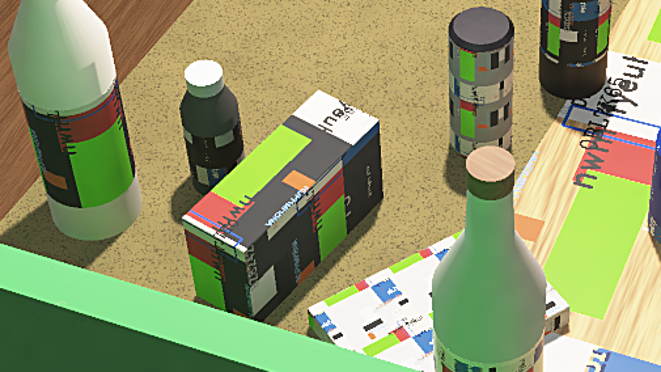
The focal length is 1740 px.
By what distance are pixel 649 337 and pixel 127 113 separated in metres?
0.505

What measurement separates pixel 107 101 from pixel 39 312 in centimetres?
67.6

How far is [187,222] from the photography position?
132.7 cm

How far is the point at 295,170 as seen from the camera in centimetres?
135.5

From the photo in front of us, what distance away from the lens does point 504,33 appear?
1.388 metres

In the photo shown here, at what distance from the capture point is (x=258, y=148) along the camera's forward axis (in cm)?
137.3

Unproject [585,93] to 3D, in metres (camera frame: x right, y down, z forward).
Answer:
(0.223, -0.081, 1.518)

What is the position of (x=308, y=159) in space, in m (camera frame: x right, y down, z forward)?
(-0.017, -0.021, 1.362)

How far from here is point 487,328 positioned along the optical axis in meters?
1.120

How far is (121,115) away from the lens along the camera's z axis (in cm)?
138.2

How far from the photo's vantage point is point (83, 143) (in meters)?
1.363

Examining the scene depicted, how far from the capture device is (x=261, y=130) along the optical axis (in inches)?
59.84

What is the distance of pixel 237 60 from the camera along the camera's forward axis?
158.2 cm

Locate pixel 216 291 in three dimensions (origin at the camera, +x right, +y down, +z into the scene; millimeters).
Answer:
(-89, 83, 1370)
